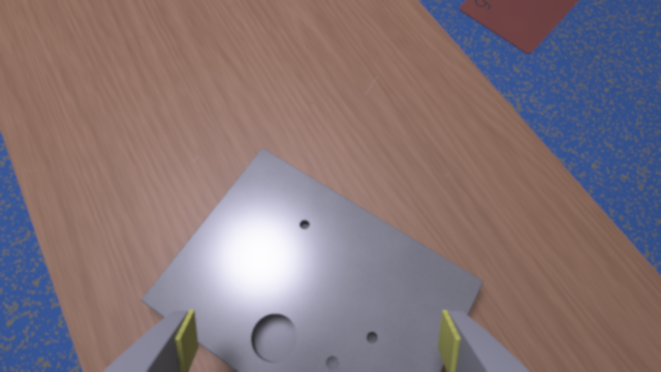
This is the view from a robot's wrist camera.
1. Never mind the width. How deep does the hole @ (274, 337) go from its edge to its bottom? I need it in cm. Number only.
1
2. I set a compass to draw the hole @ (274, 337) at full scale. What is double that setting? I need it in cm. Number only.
2
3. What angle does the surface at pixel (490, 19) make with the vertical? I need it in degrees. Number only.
90
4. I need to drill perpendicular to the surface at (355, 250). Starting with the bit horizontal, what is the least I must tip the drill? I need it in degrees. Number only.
90
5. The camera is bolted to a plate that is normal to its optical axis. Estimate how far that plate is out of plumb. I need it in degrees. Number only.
68
